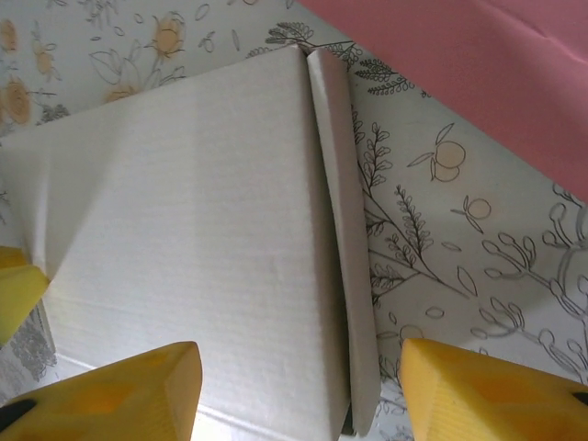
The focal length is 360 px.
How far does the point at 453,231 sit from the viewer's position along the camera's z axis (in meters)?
0.124

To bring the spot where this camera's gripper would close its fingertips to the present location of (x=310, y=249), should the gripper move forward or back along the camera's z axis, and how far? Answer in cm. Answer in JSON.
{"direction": "forward", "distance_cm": 1.7}

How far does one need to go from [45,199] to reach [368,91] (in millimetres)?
172

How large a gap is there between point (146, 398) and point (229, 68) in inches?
3.78

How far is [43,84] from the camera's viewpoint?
21.7 centimetres

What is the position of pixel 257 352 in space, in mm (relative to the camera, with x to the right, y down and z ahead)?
(-14, 47, 127)

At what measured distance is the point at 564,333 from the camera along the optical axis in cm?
11.4

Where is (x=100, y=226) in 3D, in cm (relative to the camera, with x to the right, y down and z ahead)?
(-9.1, 0.3, 16.5)

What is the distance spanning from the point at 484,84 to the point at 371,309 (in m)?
0.086

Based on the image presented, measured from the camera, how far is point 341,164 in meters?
0.112

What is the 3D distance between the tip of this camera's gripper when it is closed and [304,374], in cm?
2.9

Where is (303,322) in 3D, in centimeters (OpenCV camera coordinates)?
(0.2, 3.3, 11.5)

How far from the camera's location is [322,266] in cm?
11.2

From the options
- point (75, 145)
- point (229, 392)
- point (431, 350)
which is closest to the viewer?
point (431, 350)

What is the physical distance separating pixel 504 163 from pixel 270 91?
0.251 ft

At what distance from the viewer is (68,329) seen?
20.2cm

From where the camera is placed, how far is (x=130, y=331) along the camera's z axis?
0.169m

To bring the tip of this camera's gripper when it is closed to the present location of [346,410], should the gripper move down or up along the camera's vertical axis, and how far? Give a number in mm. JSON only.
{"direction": "down", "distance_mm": 29}

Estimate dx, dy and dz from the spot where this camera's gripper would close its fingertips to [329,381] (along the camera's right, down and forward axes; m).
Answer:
(0.009, 0.017, 0.022)

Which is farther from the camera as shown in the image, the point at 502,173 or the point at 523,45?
the point at 502,173

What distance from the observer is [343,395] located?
12.0 cm

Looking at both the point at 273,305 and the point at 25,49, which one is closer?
the point at 273,305

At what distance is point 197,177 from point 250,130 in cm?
2.9

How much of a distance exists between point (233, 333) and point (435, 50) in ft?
0.376

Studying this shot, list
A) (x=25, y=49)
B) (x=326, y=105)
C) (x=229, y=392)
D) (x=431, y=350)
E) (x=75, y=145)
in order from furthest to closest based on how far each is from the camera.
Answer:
(x=25, y=49) → (x=75, y=145) → (x=229, y=392) → (x=326, y=105) → (x=431, y=350)

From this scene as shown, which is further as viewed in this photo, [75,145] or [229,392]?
[75,145]

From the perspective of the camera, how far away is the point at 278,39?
0.139m
